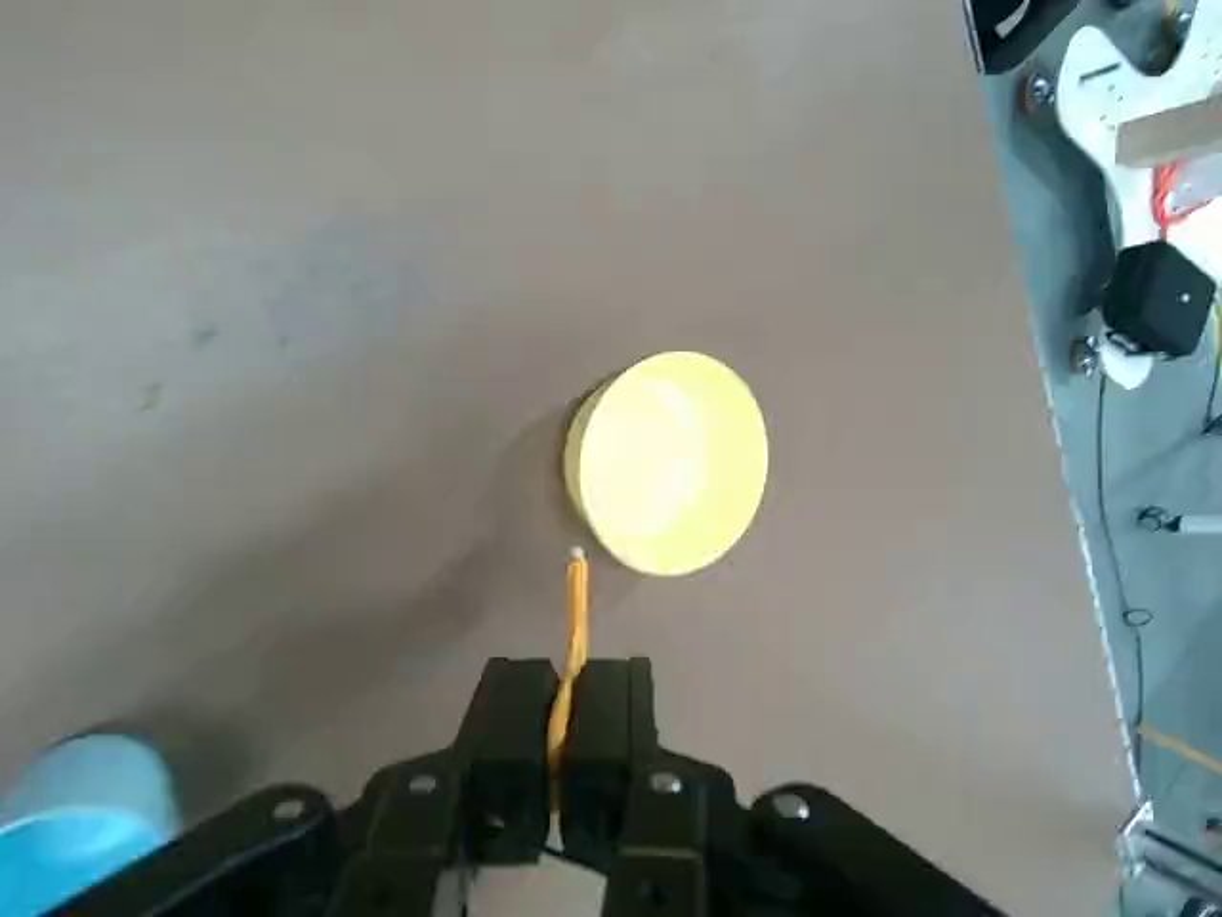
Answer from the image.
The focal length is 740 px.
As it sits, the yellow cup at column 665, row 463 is 1.8 inches tall.
